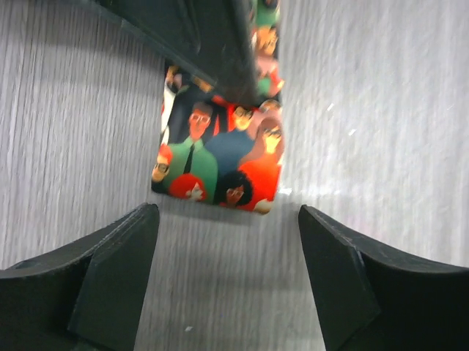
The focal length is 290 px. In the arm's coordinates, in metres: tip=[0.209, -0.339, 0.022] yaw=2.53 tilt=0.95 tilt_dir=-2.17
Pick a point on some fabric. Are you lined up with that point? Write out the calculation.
Fabric: pixel (220, 153)
Spot straight below the gripper: (229, 211)
Error right in the picture ≈ -0.003 m
Error up in the picture ≈ 0.027 m
Picture right, in the arm's axes = (cos(yaw), sin(yaw)) = (cos(2.53), sin(2.53)) = (-0.819, 0.574)
Picture up, in the arm's axes = (-sin(yaw), cos(yaw)) = (-0.574, -0.819)
Move = error right × picture right + error up × picture up = -0.003 × (-0.819, 0.574) + 0.027 × (-0.574, -0.819) = (-0.013, -0.024) m
Target = tip + move = (0.209, -0.339) + (-0.013, -0.024) = (0.196, -0.363) m
Length of the move = √((-0.013)² + (-0.024)²) = 0.027 m
Lined up (within 0.02 m)? 0.027 ≥ 0.02, so no
